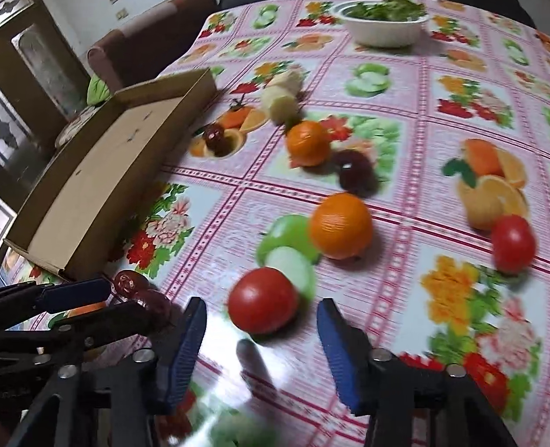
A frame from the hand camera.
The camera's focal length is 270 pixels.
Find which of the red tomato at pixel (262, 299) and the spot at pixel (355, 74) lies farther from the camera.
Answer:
the spot at pixel (355, 74)
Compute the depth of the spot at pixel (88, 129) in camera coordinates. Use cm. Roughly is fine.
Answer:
Looks like 34 centimetres.
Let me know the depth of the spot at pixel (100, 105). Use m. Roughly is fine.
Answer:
It's roughly 1.94 metres from the lens.
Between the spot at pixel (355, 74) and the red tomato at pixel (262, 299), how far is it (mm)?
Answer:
Roughly 278 millimetres in a straight line.
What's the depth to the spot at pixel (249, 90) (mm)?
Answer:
Around 308 millimetres.
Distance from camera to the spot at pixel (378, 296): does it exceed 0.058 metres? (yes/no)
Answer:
yes
